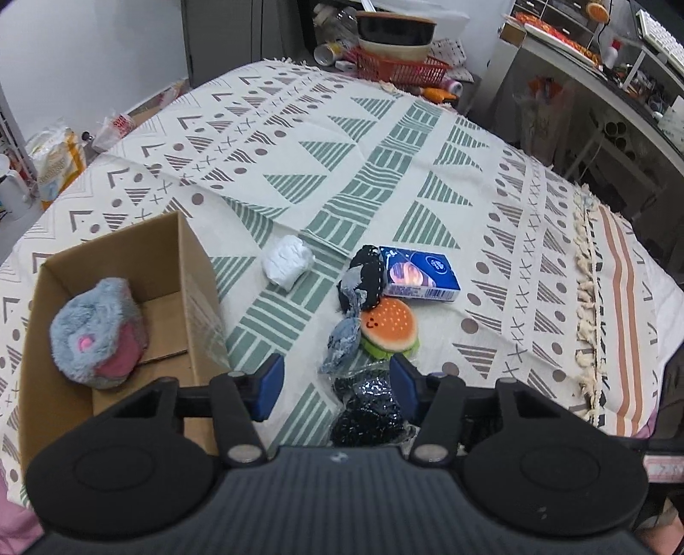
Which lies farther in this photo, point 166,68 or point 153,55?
point 166,68

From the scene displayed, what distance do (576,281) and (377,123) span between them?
38.6 centimetres

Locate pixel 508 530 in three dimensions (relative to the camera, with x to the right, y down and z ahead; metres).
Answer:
(0.029, 0.042, 0.036)

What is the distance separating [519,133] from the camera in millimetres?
759

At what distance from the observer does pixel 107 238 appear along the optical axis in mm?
212

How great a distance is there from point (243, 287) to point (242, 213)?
0.086 m

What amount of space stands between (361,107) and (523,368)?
0.468 m

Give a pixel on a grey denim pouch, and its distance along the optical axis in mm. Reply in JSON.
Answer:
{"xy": [342, 344], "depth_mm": 219}

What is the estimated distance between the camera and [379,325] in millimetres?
255

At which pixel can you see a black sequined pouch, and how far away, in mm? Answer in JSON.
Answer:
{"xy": [368, 410], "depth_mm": 224}

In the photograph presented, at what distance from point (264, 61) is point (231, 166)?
1.319 ft

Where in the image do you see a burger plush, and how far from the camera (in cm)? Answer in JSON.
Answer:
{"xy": [389, 327], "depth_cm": 25.4}

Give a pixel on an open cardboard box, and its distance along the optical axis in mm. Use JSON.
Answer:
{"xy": [116, 273], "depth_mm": 238}

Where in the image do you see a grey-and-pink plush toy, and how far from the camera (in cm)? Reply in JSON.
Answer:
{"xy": [96, 333], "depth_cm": 19.1}

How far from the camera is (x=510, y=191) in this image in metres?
0.419

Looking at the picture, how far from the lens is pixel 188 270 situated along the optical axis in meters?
0.202

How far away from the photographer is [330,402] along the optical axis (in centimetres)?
24.9

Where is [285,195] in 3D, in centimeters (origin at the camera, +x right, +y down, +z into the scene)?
(-6.2, -10.5, 36.5)

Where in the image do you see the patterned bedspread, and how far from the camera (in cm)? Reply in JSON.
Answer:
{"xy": [385, 141], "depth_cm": 43.9}

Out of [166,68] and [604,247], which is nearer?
[604,247]

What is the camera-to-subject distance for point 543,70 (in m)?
0.593

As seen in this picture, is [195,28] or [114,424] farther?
[195,28]

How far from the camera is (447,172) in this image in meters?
0.405
